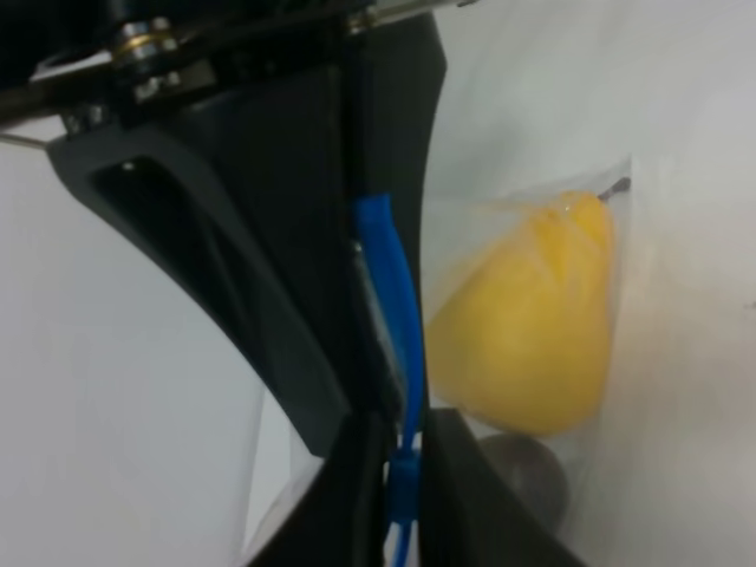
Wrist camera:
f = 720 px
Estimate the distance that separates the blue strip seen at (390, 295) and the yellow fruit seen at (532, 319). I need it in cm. 12.0 centimetres.
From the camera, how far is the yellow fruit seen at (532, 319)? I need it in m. 0.228 metres.
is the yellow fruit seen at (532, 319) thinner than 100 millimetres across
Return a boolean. True
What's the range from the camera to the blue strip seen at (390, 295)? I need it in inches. 4.7 inches.
